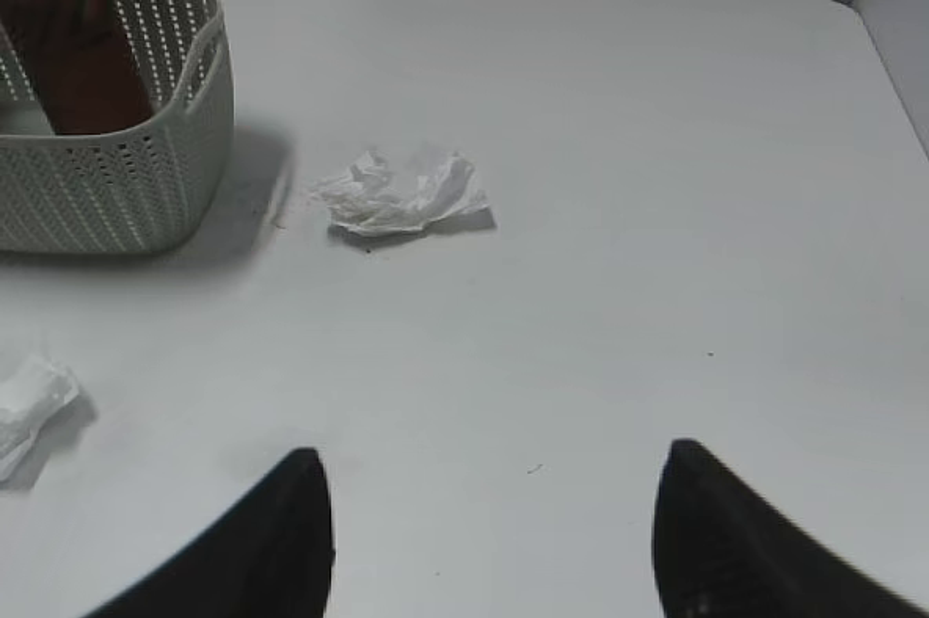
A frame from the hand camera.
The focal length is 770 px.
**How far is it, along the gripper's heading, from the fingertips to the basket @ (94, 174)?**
Roughly 0.268 meters.

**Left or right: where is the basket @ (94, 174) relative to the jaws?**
Left.

